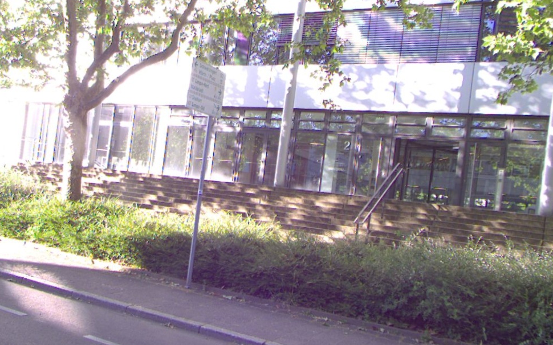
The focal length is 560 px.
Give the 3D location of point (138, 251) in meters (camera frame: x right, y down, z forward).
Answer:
(-2.49, 1.37, 9.85)

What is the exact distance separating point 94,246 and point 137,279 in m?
1.45

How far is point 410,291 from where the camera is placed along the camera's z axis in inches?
318

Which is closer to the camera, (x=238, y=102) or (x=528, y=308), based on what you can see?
(x=528, y=308)

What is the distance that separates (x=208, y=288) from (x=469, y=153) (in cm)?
1388

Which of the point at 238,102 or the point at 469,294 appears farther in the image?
the point at 238,102

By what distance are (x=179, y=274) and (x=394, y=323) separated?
356cm

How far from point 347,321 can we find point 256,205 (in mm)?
9213

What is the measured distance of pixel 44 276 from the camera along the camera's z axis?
8424 millimetres

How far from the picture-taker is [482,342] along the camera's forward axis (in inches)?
301

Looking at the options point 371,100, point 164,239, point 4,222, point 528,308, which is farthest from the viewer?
point 371,100

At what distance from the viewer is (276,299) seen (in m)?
8.77

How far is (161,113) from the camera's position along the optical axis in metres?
26.6

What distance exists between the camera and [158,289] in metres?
8.65

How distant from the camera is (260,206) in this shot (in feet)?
56.2

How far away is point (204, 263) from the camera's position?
926cm

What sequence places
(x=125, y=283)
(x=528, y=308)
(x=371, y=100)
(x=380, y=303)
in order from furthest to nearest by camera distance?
(x=371, y=100) > (x=125, y=283) > (x=380, y=303) > (x=528, y=308)

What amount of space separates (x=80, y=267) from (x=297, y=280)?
3.90 metres

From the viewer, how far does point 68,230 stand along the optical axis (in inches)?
414

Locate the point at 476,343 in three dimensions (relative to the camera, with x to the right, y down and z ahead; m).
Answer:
(2.54, 2.13, 7.65)

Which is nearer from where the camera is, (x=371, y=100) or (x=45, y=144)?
(x=371, y=100)

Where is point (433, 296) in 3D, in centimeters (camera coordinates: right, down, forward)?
(202, 157, 767)

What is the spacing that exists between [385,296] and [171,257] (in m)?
3.61
